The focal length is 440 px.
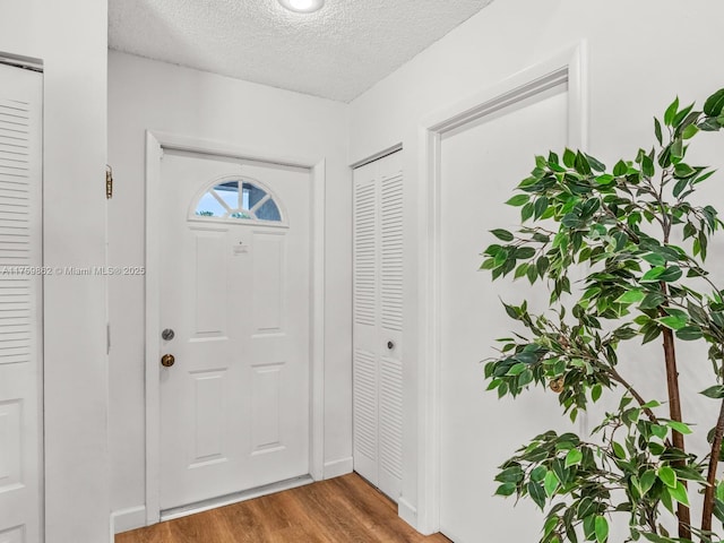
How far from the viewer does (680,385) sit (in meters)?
1.19

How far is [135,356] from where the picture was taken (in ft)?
7.28

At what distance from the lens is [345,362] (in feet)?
9.23

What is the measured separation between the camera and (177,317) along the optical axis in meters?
2.37

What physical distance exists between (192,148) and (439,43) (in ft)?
4.53

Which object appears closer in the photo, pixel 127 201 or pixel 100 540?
pixel 100 540

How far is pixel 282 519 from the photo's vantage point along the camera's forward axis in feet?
7.48

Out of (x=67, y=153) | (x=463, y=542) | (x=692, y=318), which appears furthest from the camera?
(x=463, y=542)

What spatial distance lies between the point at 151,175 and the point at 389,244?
130cm

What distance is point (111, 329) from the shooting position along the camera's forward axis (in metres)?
2.15

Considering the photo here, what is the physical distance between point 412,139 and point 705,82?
1288 millimetres

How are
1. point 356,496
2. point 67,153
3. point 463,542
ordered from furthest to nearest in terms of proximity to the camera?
point 356,496, point 463,542, point 67,153

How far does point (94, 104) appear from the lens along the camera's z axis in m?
1.53

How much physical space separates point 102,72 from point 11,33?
0.26 metres

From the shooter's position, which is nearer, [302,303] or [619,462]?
[619,462]

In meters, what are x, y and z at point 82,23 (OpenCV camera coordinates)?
(-0.96, -0.85, 1.50)

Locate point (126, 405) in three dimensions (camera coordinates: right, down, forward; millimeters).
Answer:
(-1182, 672, 2195)

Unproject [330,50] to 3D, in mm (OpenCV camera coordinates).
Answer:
(-154, -1096, 2170)

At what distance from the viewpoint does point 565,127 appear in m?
1.55

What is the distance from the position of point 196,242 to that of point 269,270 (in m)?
0.44

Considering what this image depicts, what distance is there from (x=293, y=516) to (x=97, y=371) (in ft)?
4.43

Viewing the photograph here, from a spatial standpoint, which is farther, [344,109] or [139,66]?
[344,109]

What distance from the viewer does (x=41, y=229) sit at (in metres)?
1.47
